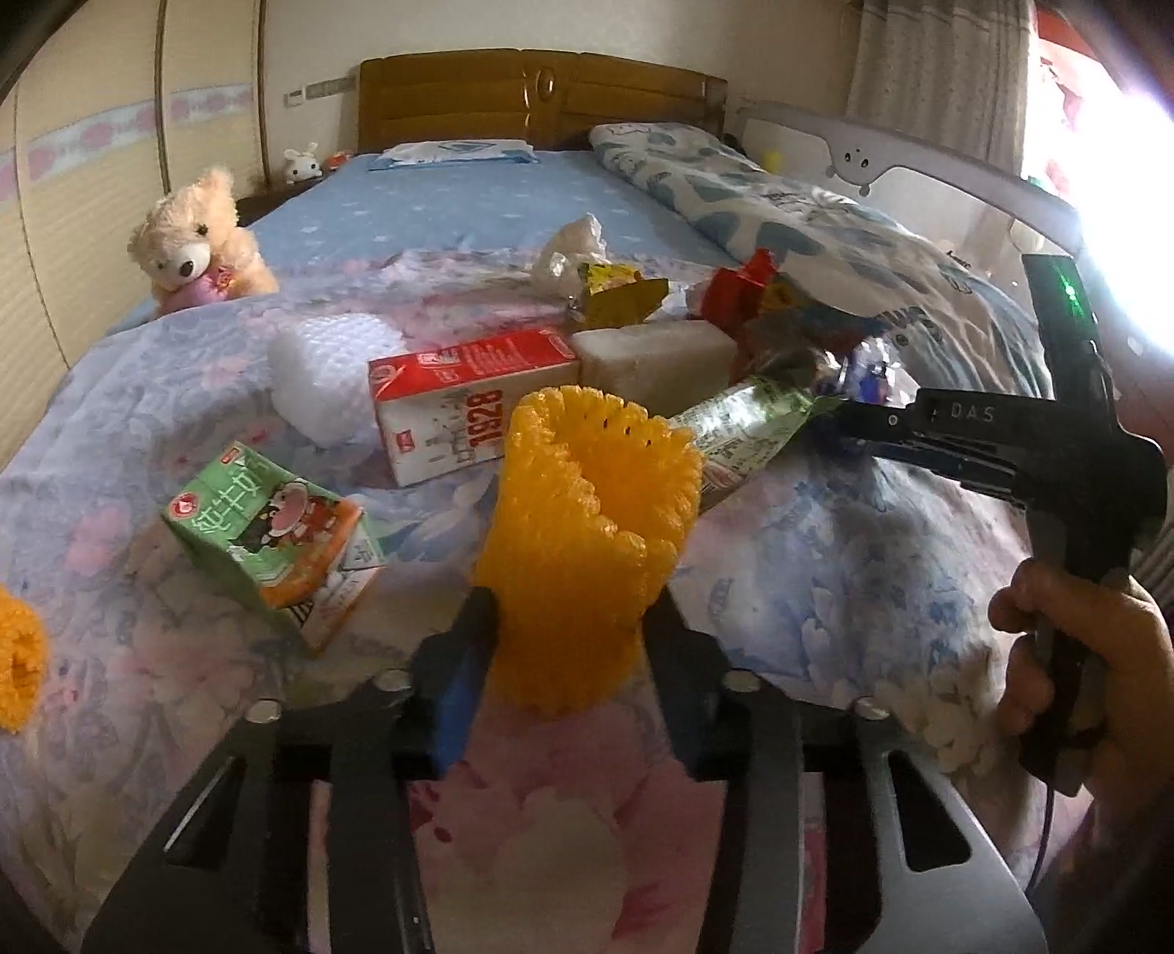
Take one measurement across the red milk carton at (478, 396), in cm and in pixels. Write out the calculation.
True size ≈ 8.5 cm
Edge pixels: (378, 427), (580, 366)
Size in the image = sqrt((580 - 378)^2 + (427 - 366)^2) = 211 px
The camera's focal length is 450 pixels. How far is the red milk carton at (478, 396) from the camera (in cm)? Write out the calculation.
Depth = focal length * true size / size in the image = 450 * 8.5 / 211 = 18.1 cm
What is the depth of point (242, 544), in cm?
12.7
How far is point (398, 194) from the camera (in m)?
0.985
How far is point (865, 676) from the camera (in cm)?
13.4
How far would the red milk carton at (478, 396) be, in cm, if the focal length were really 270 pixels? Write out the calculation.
Depth = focal length * true size / size in the image = 270 * 8.5 / 211 = 10.9 cm
